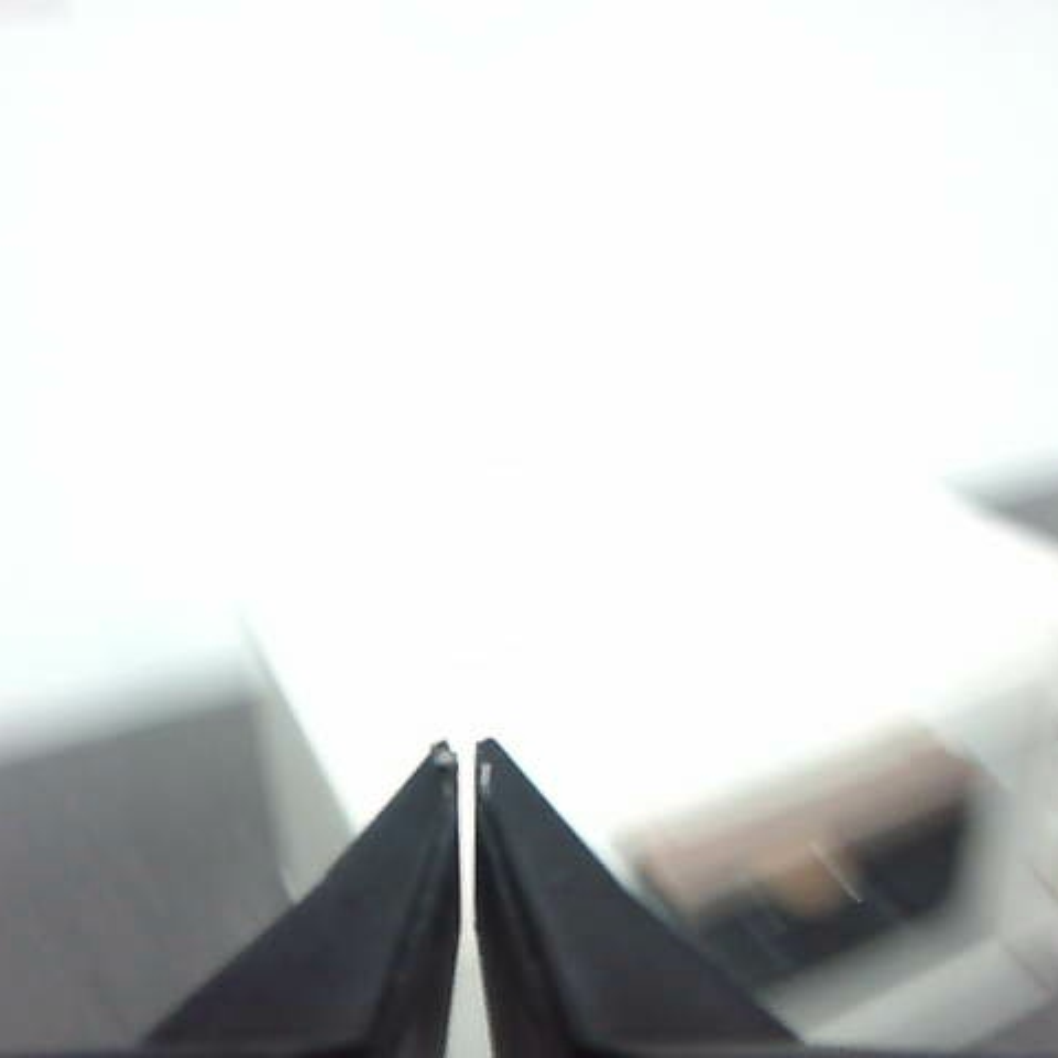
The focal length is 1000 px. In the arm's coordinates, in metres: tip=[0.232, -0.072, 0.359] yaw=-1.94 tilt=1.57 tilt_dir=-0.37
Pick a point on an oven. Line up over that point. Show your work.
Oven: at (673, 660)
Going straight down, the gripper lands: below the picture
Error right in the picture ≈ 0.074 m
Error up in the picture ≈ 0.246 m
Picture right, in the arm's axes = (cos(yaw), sin(yaw)) = (cos(-1.94), sin(-1.94)) = (-0.361, -0.933)
Picture up, in the arm's axes = (-sin(yaw), cos(yaw)) = (0.933, -0.361)
Move = error right × picture right + error up × picture up = 0.074 × (-0.361, -0.933) + 0.246 × (0.933, -0.361) = (0.203, -0.158) m
Goal = tip + move = (0.232, -0.072) + (0.203, -0.158) = (0.435, -0.230) m
Length of the move = √(0.203² + (-0.158)²) = 0.257 m
Lined up to begin with (within 0.02 m)? 0.257 ≥ 0.02, so no
